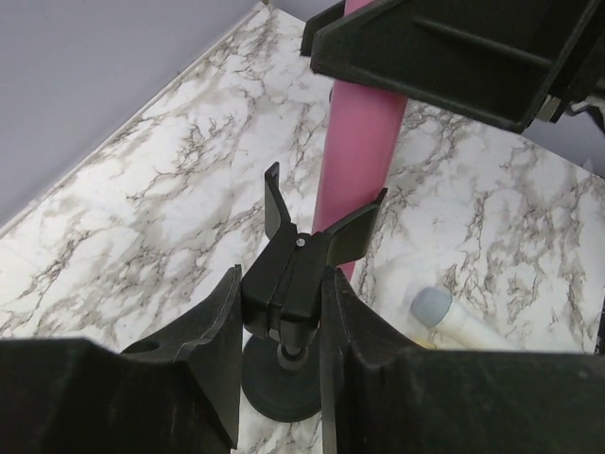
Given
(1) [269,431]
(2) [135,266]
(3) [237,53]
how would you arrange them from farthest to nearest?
(3) [237,53] > (2) [135,266] > (1) [269,431]

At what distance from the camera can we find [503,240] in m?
0.534

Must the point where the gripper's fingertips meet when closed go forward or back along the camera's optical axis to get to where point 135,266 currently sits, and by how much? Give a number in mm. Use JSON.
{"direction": "forward", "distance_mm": 295}

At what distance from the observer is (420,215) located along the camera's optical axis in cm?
53.2

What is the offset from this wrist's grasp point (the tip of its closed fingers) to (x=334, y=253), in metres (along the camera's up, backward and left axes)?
(0.010, -0.009, -0.019)

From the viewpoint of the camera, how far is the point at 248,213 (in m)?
0.496

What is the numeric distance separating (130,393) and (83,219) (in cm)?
50.4

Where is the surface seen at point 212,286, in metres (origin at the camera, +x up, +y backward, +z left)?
(-0.066, -0.447, 0.112)

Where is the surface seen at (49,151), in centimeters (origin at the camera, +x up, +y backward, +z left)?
(9.9, -45.4, 31.7)

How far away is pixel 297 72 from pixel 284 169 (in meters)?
0.202

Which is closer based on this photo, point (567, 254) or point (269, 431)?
point (269, 431)

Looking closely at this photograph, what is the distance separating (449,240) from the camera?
52.1cm

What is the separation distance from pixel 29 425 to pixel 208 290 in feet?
1.405

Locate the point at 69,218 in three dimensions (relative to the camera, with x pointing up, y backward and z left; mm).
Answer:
(17, -459, 295)

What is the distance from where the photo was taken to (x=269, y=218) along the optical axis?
17.5 cm

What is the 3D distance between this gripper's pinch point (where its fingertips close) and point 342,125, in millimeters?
69

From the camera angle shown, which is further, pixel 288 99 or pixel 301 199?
pixel 288 99

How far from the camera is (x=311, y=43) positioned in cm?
16.2

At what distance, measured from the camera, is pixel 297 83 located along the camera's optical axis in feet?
2.005

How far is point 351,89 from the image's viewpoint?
15.1cm

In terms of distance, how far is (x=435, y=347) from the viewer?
0.435 meters

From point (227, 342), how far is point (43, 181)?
0.513 m

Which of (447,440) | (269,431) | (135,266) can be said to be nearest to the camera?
(447,440)

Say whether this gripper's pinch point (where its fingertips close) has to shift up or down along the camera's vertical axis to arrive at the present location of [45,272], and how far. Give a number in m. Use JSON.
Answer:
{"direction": "down", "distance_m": 0.029}

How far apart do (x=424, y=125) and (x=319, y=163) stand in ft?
0.662

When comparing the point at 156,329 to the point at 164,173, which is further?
the point at 164,173

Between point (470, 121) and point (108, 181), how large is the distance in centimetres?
57.6
